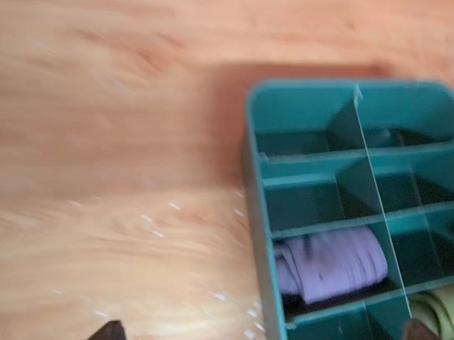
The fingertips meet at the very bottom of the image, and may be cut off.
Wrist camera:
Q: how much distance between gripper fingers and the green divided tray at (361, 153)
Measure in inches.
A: About 8.5 in from the green divided tray.
